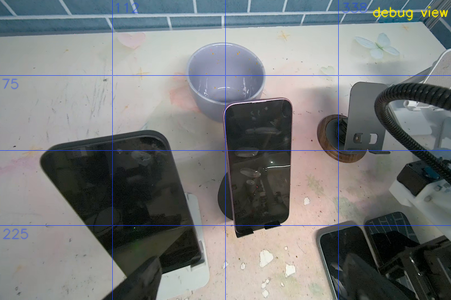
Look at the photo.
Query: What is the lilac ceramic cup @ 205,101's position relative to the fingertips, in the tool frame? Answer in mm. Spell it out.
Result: Left: sixty millimetres, up: thirty-five millimetres, forward: two hundred millimetres
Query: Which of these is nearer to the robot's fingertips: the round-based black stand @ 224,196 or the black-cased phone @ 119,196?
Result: The black-cased phone
